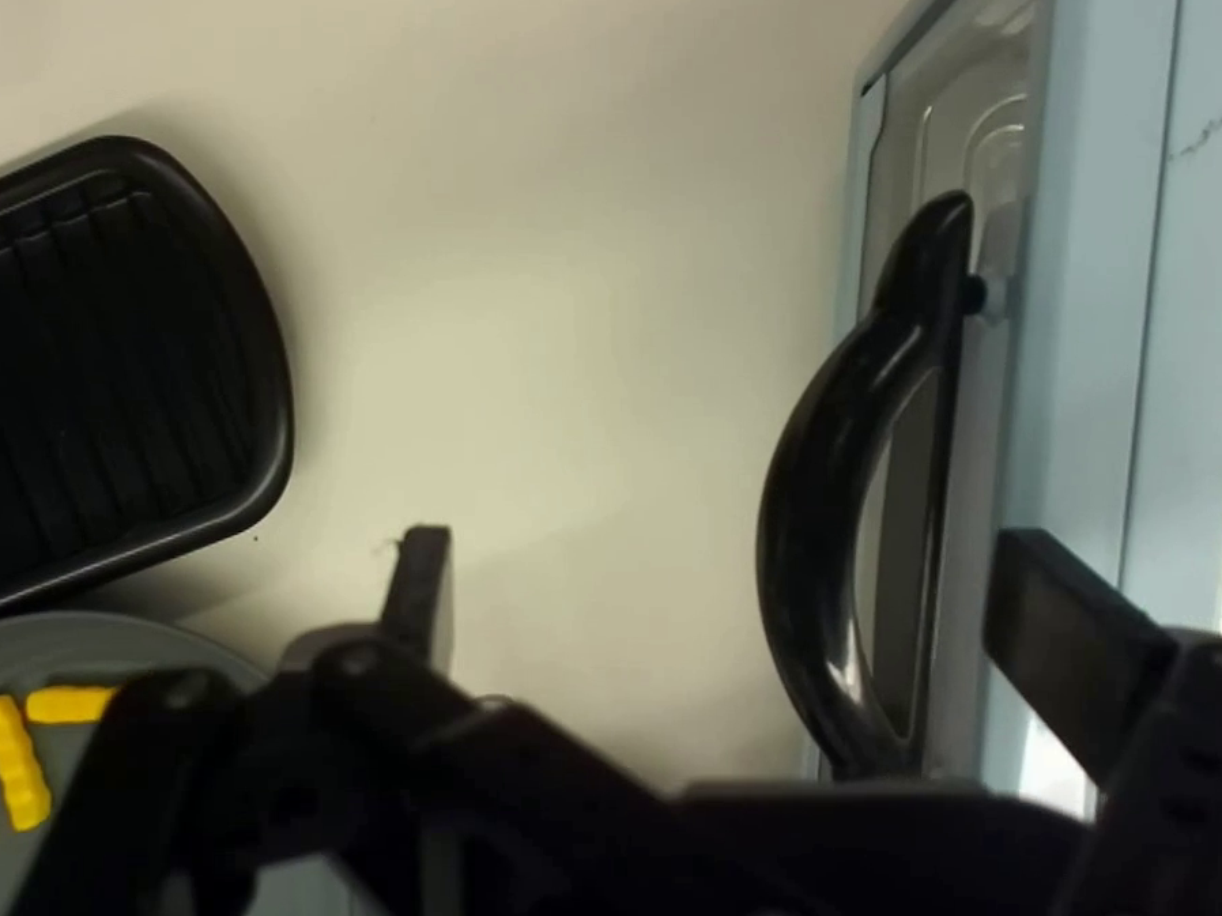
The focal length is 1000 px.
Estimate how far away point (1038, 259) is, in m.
0.17
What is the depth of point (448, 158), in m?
0.38
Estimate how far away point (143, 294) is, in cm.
39.6
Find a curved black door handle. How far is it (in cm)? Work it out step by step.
Position in the image: (902, 343)
Edges: (822, 749), (894, 244)
Size in the image = √((894 - 822)² + (749 - 244)²) = 510 px
Actual size ≈ 10.2 cm
Distance from the camera = focal length · actual size / size in the image = 1000 · 10.2 / 510 = 20.0 cm
